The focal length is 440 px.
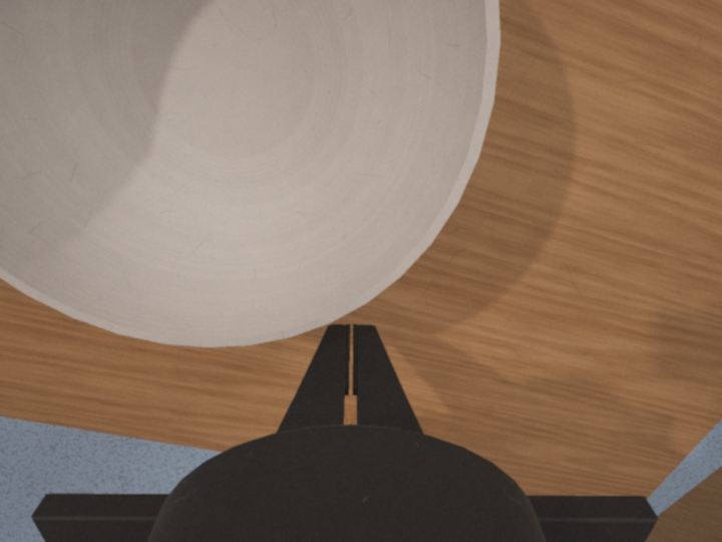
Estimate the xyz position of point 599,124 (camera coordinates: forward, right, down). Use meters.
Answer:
(0.165, 0.090, -0.055)

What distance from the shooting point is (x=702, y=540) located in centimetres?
157.6

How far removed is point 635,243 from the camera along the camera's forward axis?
19.0 cm

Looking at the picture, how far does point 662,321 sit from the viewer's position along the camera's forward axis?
0.210 meters

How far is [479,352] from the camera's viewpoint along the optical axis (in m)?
0.214

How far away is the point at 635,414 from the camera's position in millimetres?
239

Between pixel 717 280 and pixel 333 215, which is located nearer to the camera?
pixel 333 215

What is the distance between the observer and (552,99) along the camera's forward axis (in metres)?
0.160

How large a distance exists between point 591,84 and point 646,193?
5.3cm

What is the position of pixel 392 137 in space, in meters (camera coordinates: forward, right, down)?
(0.142, 0.010, -0.044)

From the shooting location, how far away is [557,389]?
0.228m

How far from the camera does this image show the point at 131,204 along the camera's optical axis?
153 millimetres

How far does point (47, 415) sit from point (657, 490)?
1.158ft

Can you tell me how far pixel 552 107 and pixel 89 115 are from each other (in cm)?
16.2

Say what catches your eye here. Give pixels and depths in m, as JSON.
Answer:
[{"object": "bowl", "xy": [233, 156], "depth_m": 0.160}]

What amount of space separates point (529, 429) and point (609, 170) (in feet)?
0.473

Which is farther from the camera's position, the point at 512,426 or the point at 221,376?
the point at 512,426

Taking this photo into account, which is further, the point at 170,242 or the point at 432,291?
the point at 432,291
